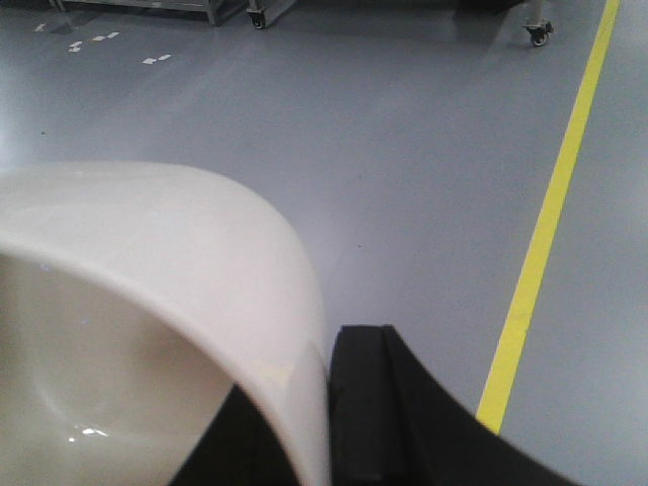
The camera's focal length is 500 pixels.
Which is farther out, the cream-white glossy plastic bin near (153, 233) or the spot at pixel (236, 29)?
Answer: The spot at pixel (236, 29)
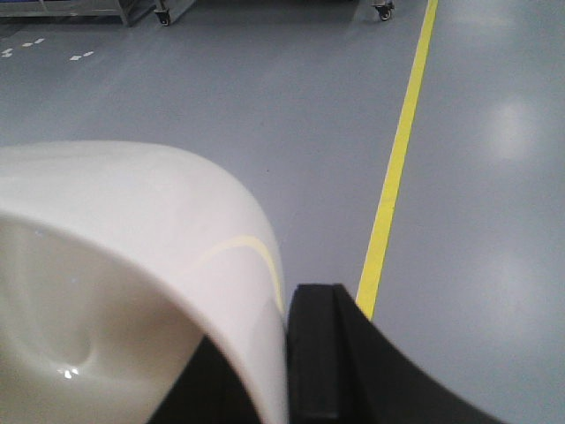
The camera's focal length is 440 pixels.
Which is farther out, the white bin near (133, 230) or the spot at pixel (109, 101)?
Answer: The spot at pixel (109, 101)
